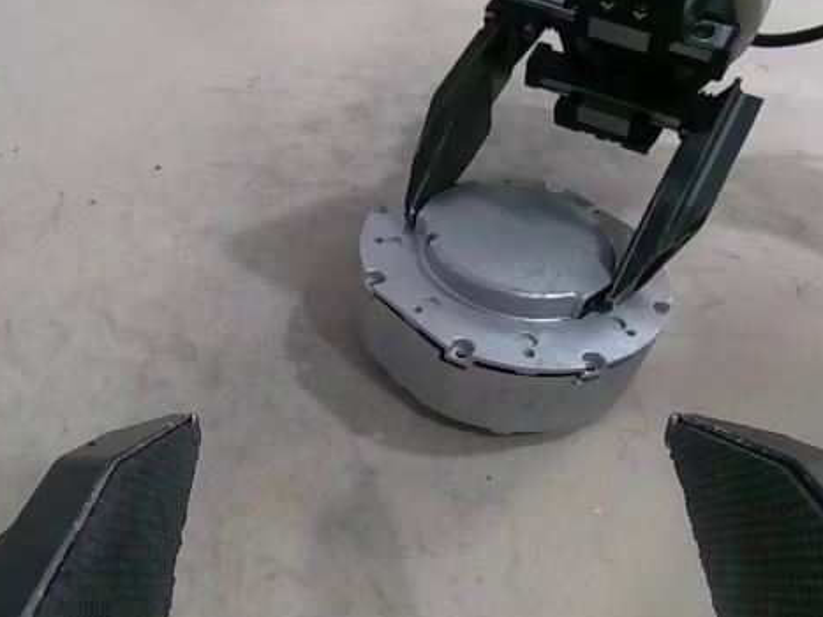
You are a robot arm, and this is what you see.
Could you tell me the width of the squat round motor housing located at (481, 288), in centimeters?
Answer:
Approximately 9 centimeters
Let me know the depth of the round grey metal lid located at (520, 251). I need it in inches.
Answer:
Approximately 8 inches
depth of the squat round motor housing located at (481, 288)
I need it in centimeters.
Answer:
Approximately 19 centimeters
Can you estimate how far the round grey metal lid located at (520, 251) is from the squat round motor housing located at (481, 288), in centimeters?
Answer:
Approximately 2 centimeters
